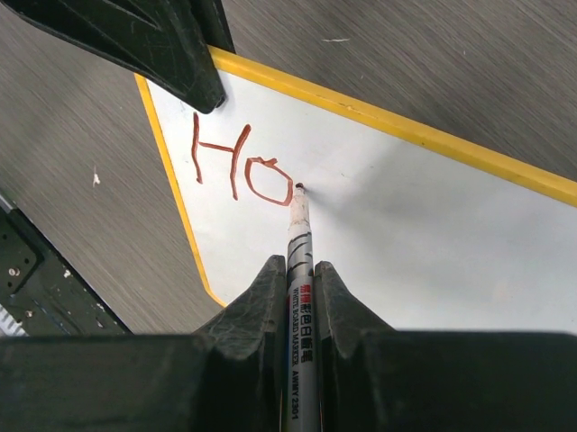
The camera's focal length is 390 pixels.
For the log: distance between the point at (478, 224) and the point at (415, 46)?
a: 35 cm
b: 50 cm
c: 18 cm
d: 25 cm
d
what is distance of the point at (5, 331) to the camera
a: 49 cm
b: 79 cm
a
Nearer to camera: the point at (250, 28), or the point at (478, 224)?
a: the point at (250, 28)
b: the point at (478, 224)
b
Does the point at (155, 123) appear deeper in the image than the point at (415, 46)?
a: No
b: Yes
a
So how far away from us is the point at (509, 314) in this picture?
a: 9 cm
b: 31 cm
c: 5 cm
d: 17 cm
d
